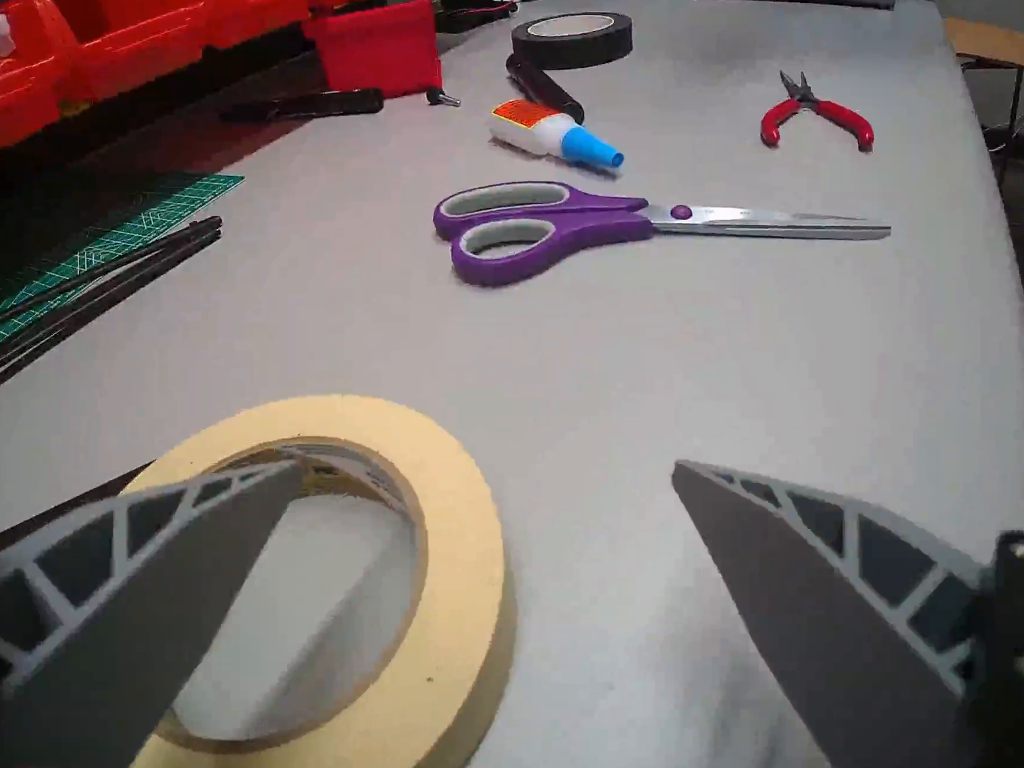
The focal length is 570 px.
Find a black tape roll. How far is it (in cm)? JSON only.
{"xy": [571, 39], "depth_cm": 47.4}
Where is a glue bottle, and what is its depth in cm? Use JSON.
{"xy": [524, 124], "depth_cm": 34.4}
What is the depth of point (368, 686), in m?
0.105
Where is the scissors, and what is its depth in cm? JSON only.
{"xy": [550, 217], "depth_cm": 26.5}
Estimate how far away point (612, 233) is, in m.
0.259
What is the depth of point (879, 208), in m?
0.256
